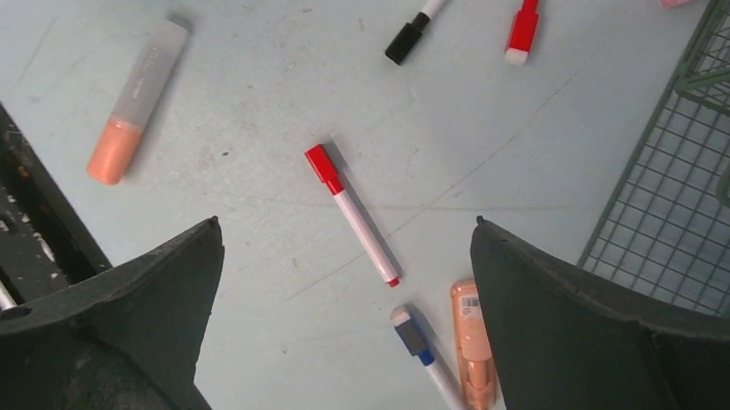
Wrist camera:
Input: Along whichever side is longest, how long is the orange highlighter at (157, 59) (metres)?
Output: 0.117 m.
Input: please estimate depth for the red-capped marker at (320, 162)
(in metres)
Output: 0.284 m.
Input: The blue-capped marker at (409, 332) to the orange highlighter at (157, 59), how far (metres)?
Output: 0.244 m.
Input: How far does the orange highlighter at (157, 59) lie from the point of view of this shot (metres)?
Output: 0.294 m.
